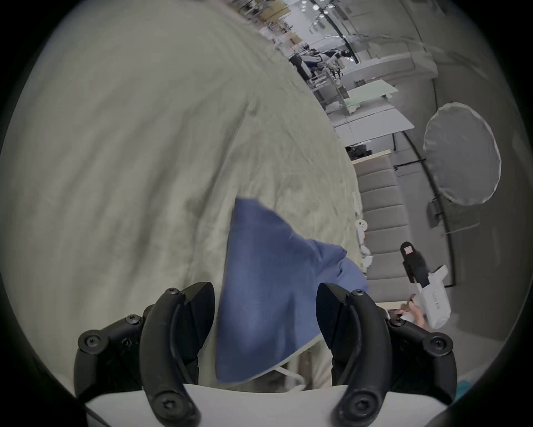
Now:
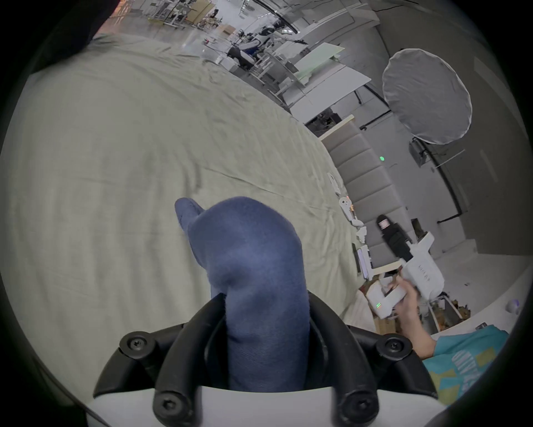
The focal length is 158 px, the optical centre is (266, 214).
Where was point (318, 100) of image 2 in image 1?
[358, 131]
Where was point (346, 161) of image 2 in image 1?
[369, 190]
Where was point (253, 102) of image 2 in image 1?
[308, 98]
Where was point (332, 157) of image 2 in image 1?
[358, 182]
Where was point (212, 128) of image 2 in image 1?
[277, 89]
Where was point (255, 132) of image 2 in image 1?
[307, 117]
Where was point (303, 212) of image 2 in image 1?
[331, 205]
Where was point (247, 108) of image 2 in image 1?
[304, 98]
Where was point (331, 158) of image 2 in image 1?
[357, 182]
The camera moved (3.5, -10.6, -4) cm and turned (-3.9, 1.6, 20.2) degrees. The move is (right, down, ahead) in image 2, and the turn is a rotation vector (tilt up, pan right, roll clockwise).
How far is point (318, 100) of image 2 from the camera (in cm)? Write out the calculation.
Match in image 1: (358, 131)
Lens distortion: too large to triangulate
Estimated depth ≈ 242.7 cm
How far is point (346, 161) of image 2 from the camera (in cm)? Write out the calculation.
Match in image 1: (369, 190)
Lens distortion: too large to triangulate
Estimated depth ≈ 106.9 cm
